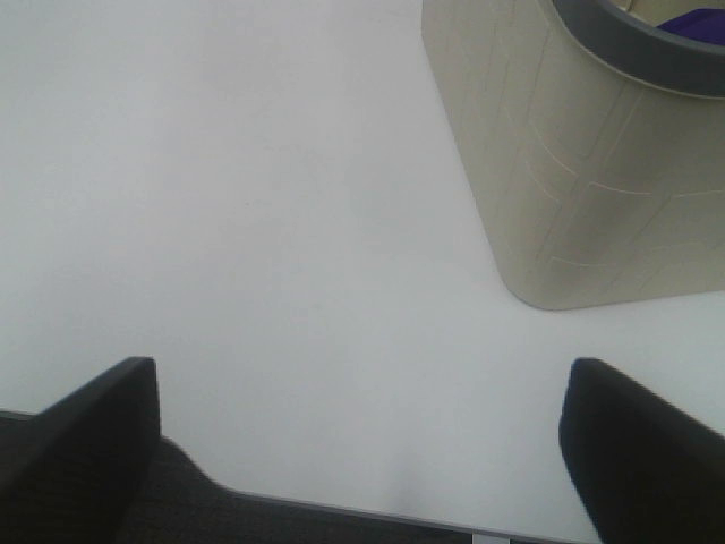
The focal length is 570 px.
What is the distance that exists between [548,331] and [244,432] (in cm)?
20.0

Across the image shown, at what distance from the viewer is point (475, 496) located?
313 mm

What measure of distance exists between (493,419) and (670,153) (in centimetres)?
18.1

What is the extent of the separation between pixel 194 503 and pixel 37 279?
0.191 metres

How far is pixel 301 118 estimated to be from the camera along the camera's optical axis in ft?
1.548

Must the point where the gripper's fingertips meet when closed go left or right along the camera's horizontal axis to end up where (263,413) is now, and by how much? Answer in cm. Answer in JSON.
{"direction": "left", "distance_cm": 5.9}

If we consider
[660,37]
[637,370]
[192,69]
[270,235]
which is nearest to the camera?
[660,37]

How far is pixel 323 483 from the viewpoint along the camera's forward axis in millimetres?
316

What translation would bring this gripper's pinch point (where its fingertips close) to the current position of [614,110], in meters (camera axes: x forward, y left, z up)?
(0.097, -0.096, 0.085)

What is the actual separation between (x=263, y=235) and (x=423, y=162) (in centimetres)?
13.8

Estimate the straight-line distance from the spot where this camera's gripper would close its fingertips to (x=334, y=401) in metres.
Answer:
0.229

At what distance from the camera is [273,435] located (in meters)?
0.330

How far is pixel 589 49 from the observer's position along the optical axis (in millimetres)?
205

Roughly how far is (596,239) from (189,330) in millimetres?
249

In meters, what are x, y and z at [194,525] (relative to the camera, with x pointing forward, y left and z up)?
(0.302, 0.089, -0.144)

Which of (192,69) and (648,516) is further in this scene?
(192,69)

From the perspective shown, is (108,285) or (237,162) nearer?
(108,285)

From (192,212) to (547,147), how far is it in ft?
0.859

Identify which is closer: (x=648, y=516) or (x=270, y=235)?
(x=648, y=516)

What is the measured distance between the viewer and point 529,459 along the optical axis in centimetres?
32.5

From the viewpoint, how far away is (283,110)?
1.564 feet

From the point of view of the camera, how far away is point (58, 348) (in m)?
0.359

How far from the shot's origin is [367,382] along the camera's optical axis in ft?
1.143

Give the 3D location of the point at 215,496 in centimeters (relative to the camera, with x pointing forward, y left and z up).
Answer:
(31.2, 8.0, -13.3)

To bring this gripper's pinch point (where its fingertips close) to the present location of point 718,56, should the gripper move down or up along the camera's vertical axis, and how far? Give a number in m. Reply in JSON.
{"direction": "up", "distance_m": 0.094}

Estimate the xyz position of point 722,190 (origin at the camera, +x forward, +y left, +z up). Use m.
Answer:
(0.259, -0.162, 0.028)

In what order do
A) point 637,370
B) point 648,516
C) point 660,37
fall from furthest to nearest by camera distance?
1. point 637,370
2. point 660,37
3. point 648,516
